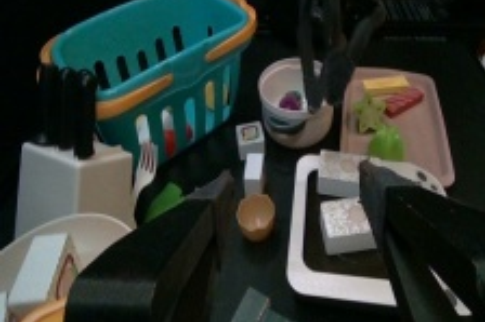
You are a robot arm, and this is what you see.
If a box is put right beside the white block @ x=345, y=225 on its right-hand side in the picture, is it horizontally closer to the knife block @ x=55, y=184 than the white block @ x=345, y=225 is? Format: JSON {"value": "no"}
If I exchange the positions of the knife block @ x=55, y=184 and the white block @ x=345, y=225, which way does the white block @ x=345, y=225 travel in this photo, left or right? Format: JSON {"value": "left"}
